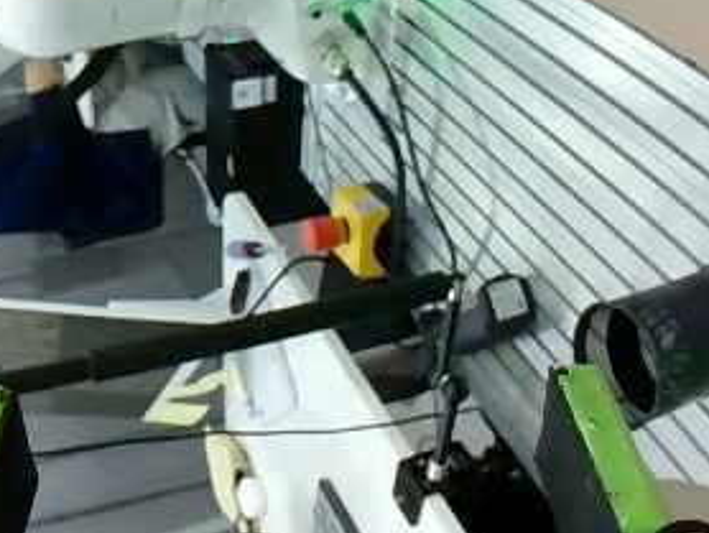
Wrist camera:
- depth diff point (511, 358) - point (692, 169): 10 inches.
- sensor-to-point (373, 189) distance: 40 inches.
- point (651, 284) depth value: 26 inches.
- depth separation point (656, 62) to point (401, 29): 12 inches.
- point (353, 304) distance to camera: 27 inches.
